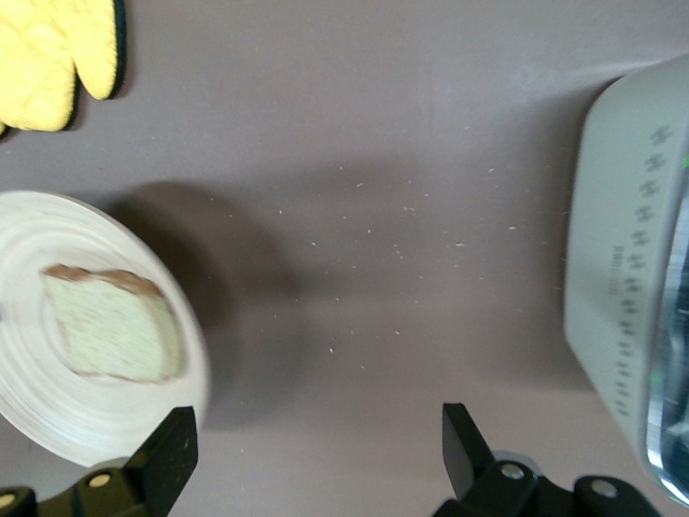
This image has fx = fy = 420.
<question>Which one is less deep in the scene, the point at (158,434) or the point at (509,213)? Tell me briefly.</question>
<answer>The point at (158,434) sits closer.</answer>
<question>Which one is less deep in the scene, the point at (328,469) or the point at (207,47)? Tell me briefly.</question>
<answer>The point at (207,47) sits closer.</answer>
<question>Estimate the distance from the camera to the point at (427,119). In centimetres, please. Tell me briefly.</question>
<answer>Close to 36.4 cm.</answer>
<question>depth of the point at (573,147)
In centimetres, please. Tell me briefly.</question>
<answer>34.5 cm.</answer>
